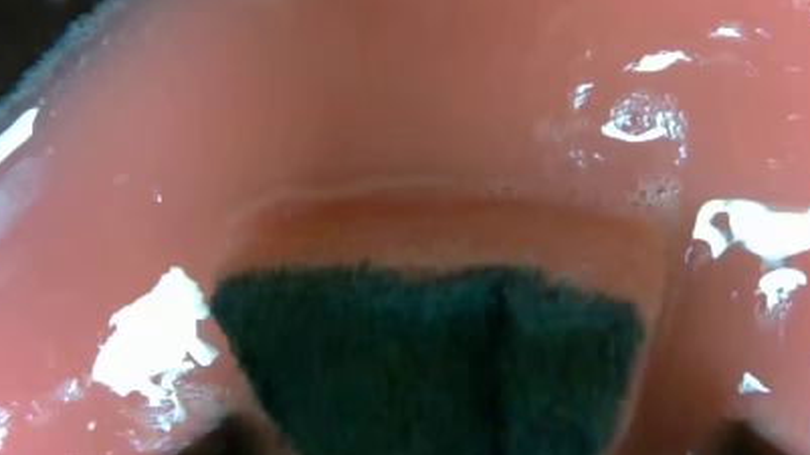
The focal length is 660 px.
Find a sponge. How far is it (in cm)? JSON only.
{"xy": [437, 322], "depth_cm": 7.4}
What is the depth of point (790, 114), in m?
0.081
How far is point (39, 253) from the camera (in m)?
0.088
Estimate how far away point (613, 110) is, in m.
0.080
